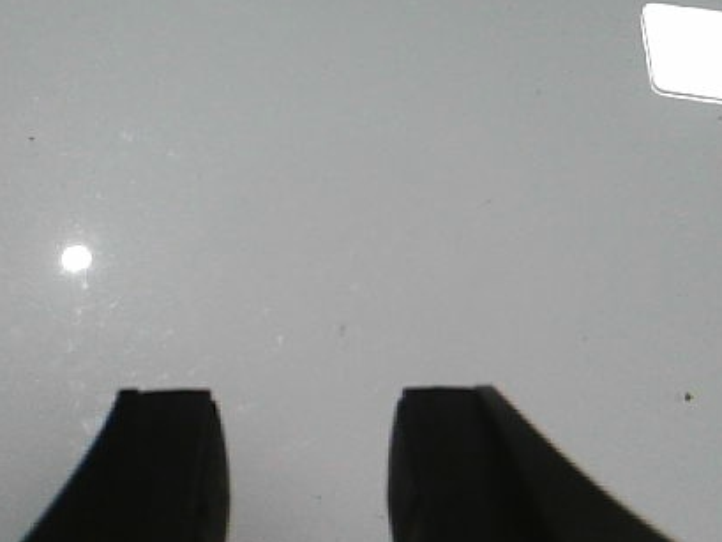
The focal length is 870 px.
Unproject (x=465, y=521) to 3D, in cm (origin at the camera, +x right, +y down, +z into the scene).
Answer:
(1.0, 2.5, 9.2)

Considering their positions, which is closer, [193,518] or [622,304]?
[193,518]

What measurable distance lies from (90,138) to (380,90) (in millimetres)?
155

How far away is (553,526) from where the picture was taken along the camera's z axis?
82 millimetres

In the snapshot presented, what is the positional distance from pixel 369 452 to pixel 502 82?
0.745 ft

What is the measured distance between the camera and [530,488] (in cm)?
8.9

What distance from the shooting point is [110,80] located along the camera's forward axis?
445mm

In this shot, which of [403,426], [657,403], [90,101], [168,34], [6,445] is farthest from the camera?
[168,34]

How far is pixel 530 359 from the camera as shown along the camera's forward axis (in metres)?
0.391

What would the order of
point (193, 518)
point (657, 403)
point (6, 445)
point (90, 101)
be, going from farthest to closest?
point (90, 101), point (657, 403), point (6, 445), point (193, 518)

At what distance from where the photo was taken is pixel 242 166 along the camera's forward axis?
42.7 centimetres

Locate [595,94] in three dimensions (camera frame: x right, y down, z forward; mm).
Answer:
(127, -97, 483)

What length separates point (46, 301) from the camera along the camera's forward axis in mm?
374

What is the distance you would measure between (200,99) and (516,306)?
0.191 m

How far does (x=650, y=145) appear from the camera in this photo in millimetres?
468

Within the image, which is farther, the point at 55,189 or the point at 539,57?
the point at 539,57

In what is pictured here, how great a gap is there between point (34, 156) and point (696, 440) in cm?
32.6

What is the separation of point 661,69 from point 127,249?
0.312 meters

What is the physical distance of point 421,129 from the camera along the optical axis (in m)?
0.454

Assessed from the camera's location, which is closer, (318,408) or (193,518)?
(193,518)

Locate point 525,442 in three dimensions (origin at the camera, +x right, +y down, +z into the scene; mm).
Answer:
(18, 19, 99)

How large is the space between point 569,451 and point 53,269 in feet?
0.771

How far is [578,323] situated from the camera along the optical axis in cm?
40.5
